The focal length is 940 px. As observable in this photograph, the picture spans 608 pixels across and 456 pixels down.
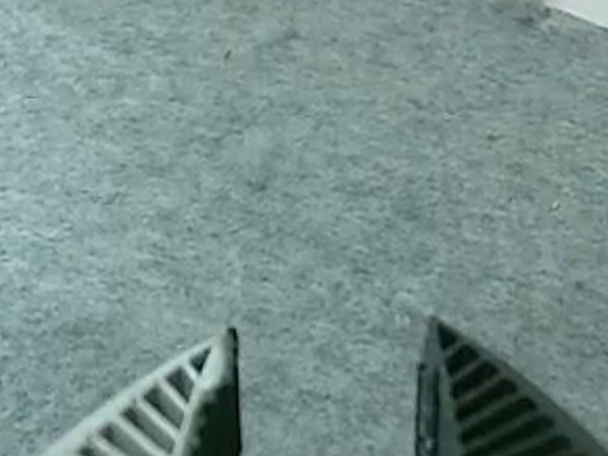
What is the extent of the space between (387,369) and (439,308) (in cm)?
3.4

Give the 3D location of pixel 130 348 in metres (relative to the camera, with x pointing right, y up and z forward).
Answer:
(-0.052, -0.036, 0.287)

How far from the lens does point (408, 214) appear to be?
0.35 metres

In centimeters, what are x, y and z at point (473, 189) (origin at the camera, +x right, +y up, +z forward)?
(6.5, 1.5, 36.1)

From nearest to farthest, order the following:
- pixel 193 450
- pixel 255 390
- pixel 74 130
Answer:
pixel 193 450 < pixel 255 390 < pixel 74 130

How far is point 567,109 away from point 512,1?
94 millimetres

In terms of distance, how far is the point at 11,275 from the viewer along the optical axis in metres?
0.31

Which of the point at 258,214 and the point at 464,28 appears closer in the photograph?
the point at 258,214

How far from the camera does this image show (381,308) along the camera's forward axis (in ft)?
1.01

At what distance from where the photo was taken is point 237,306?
30.4 centimetres

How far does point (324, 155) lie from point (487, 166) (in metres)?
0.07

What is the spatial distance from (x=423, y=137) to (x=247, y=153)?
0.07m

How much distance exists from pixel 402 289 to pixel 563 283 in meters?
0.06

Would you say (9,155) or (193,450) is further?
(9,155)

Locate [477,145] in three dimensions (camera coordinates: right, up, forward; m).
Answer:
(0.071, 0.034, 0.383)

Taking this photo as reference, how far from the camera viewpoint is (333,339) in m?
0.30

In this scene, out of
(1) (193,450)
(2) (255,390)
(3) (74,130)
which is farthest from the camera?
(3) (74,130)

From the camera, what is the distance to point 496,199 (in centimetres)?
35.8

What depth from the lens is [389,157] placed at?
0.37 metres

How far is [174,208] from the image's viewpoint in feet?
1.11

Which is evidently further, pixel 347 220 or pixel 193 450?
pixel 347 220

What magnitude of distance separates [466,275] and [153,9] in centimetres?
21.0

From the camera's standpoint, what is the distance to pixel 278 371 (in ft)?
0.93
